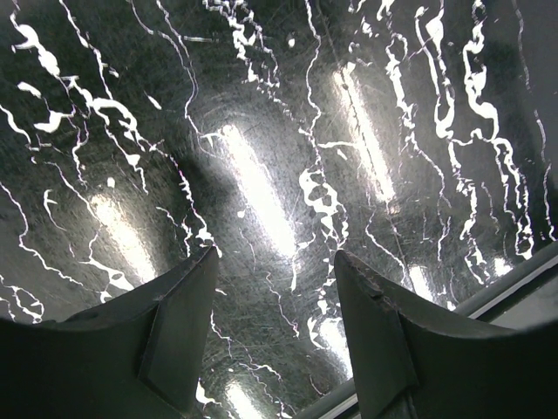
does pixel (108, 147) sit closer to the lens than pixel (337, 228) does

Yes.

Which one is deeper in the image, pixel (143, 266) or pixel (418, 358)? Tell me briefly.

Between pixel (418, 358) and pixel (143, 266), the one lying at greater depth is pixel (143, 266).

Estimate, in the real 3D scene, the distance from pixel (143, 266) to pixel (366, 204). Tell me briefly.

In the real scene, pixel (143, 266) and pixel (366, 204) are separated by 18.0 cm, point to point.

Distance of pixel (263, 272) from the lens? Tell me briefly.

The range from the camera to pixel (263, 272) is 27.0 cm.

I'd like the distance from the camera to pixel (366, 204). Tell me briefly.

From the lens, pixel (366, 204) is about 28.4 cm away.

